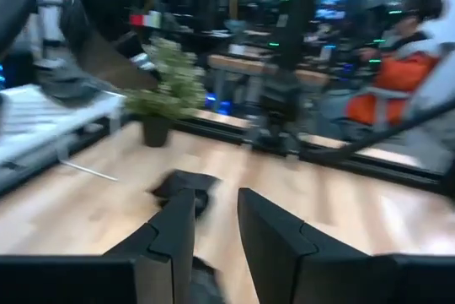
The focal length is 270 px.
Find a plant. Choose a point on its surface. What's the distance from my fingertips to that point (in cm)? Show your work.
Where the fingertips would meet: pixel (218, 202), depth ≈ 11.0 cm
Plant: pixel (171, 101), depth ≈ 51.5 cm
Ahead = object depth - fingertip depth = 51.5 - 11.0 = 40.5 cm
Right of the fingertips ≈ -5.1 cm
Down from the fingertips ≈ -11.9 cm
Distance = sqrt(ahead^2 + right^2 + down^2) = sqrt(40.5^2 + (-5.1)^2 + (-11.9)^2) = 42.5 cm
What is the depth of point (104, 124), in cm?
66.2
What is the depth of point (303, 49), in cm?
54.7
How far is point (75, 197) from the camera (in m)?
0.436
